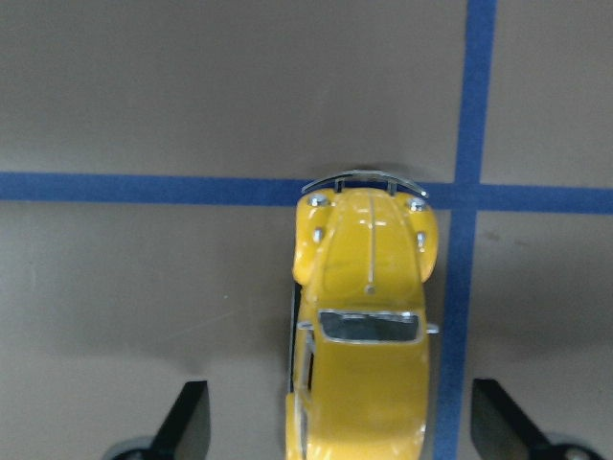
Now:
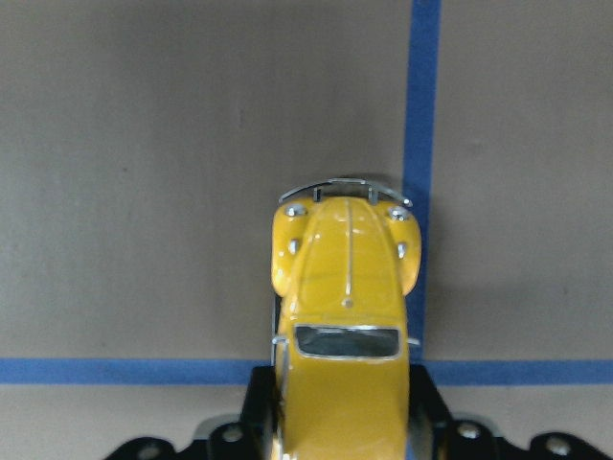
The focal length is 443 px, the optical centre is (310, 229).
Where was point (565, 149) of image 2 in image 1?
out of view
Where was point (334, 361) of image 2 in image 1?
moved
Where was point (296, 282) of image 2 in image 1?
moved
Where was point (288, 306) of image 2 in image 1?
moved
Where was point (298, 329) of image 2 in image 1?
moved
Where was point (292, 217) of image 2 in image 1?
moved
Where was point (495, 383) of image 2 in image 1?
out of view
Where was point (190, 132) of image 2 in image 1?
out of view
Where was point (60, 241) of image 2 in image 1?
out of view
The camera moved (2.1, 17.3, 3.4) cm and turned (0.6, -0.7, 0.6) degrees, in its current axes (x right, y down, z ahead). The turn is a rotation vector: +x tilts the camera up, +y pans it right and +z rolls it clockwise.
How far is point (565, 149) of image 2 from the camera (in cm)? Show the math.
Match in image 1: out of view, so can't triangulate
Depth by eye ~ 15.9 cm
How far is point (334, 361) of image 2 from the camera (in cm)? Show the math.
Match in image 1: it moved, so can't triangulate
Depth by eye ~ 12.3 cm
